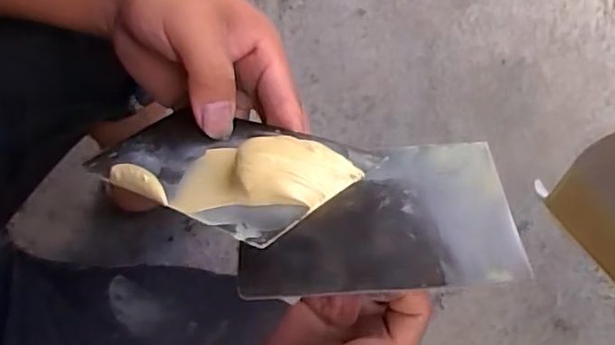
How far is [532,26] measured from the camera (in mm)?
929

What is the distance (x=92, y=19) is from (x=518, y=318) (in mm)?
701

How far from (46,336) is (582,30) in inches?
33.42

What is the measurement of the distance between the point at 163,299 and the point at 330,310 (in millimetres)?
219

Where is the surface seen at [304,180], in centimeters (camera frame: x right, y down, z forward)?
(-0.1, 0.3, 25.1)

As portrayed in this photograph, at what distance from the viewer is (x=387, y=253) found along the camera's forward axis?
0.286 metres

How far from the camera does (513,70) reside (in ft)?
2.974

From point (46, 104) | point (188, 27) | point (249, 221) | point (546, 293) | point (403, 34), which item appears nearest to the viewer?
point (249, 221)

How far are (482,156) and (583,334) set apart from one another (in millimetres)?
647

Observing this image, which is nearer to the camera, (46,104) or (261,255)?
(261,255)

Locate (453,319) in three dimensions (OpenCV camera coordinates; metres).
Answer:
(0.207, 0.208, 0.835)

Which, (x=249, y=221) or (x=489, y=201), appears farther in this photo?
(x=489, y=201)

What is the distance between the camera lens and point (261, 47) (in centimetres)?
31.0

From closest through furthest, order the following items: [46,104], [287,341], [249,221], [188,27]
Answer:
[249,221], [188,27], [287,341], [46,104]

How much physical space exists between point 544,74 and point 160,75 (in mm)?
732

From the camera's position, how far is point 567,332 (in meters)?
0.805

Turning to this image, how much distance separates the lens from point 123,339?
1.608 ft

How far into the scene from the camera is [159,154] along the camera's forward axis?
303mm

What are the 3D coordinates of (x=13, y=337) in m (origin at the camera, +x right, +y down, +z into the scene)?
(-0.224, 0.125, 0.460)

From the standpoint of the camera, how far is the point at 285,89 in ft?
1.011

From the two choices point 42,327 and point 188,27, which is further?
point 42,327

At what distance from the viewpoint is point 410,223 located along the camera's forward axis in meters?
0.291

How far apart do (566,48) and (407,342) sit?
2.469ft
